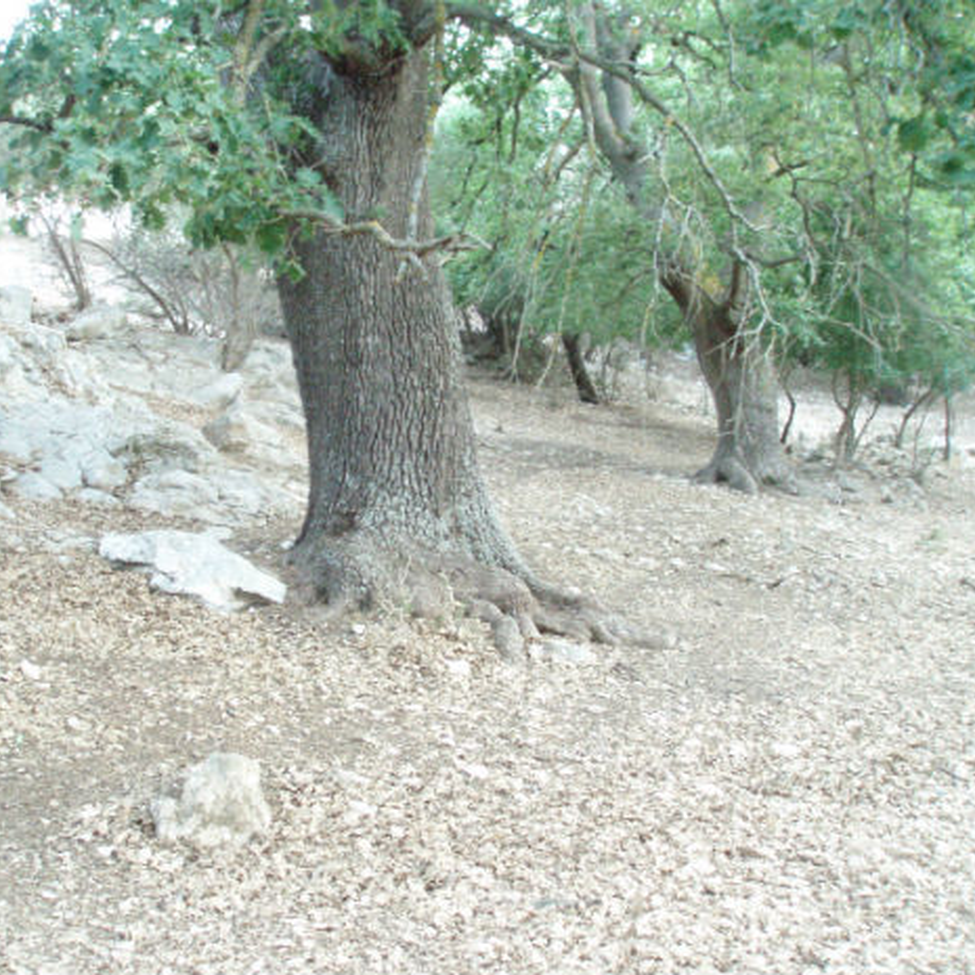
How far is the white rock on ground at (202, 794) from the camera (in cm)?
323.2
